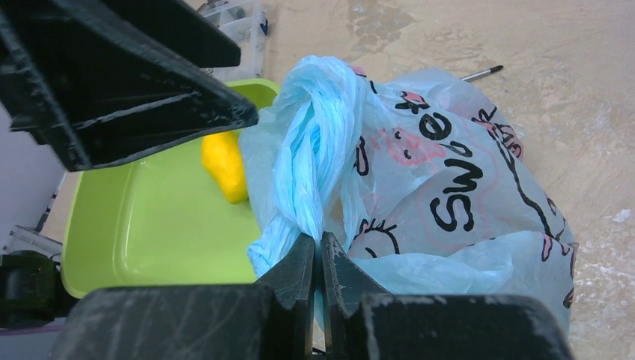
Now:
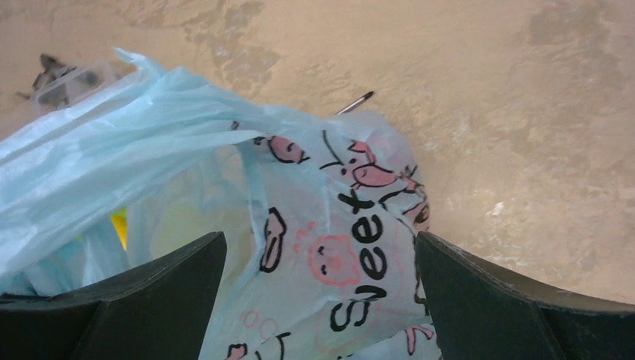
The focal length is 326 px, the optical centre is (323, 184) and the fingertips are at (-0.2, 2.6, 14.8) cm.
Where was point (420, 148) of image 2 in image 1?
[540, 131]
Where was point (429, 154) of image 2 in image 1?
[549, 138]
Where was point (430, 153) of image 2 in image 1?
[551, 137]
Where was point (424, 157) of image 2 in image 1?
[542, 139]
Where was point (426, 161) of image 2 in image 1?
[543, 146]
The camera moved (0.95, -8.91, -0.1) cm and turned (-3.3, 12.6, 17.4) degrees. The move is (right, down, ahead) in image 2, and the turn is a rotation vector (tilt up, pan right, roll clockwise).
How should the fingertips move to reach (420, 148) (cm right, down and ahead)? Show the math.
Match in image 1: (540, 131)
Lens distortion: small
Without the rotation = (540, 131) rotated by (3.3, -12.6, -17.4) degrees = (427, 71)
Disparity in y = 71 − 148 = -77 px
Pixels from centre = 71 − 184 = -113 px
Depth = (focal length × move down − pixels from centre × move ahead) ÷ disparity = (326 × (-8.91) − (-113) × (-0.1)) ÷ (-77) = (-2904.66 − 11.3) ÷ (-77) = -2915.96 ÷ (-77) = 37.9 cm
Right of the camera = (x − centre x) × depth ÷ focal length = (420 − 323) × 37.9 ÷ 326 = 11.3 cm
Down from the camera = (y − centre y) × depth ÷ focal length = (148 − 184) × 37.9 ÷ 326 = -4.2 cm
From the fingertips = (right, down, depth) − fingertips = (11.3, -4.2, 37.9) − (-0.2, 2.6, 14.8) = (11.5, -6.8, 23.1) cm
Would the fingertips close on that exact spot? no
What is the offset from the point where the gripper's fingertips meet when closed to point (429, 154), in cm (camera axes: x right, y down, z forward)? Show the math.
Match in image 1: (549, 138)
Lens distortion: small
Without the rotation = (549, 138) rotated by (3.3, -12.6, -17.4) degrees = (435, 76)
Disparity in y = 76 − 154 = -78 px
Pixels from centre = 76 − 184 = -108 px
Depth = (focal length × move down − pixels from centre × move ahead) ÷ disparity = (326 × (-8.91) − (-108) × (-0.1)) ÷ (-78) = (-2904.66 − 10.8) ÷ (-78) = -2915.46 ÷ (-78) = 37.4 cm
Right of the camera = (x − centre x) × depth ÷ focal length = (429 − 323) × 37.4 ÷ 326 = 12.2 cm
Down from the camera = (y − centre y) × depth ÷ focal length = (154 − 184) × 37.4 ÷ 326 = -3.4 cm
From the fingertips = (right, down, depth) − fingertips = (12.2, -3.4, 37.4) − (-0.2, 2.6, 14.8) = (12.4, -6.0, 22.6) cm
Would the fingertips close on that exact spot? no
